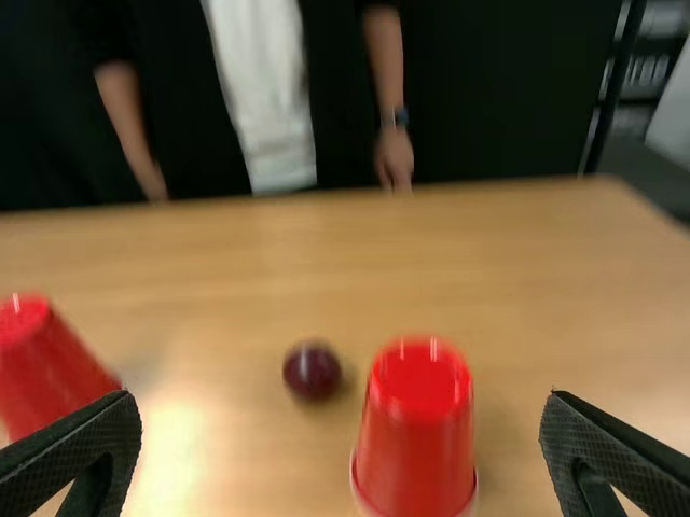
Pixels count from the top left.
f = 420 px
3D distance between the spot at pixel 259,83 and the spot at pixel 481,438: 0.589 metres.
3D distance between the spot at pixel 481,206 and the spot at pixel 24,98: 0.778 metres.
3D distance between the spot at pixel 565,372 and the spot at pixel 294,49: 0.579 metres.
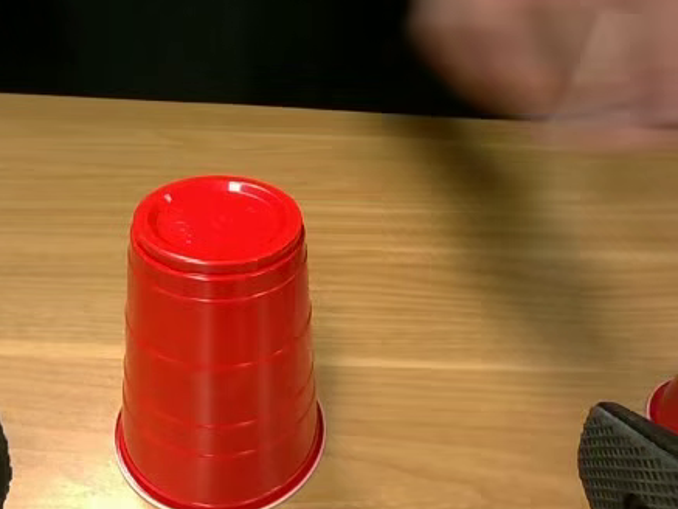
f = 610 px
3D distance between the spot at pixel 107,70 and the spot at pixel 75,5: 0.071 metres.
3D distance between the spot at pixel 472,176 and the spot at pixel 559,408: 0.252 metres.
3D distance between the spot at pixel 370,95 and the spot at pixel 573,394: 0.419 metres.
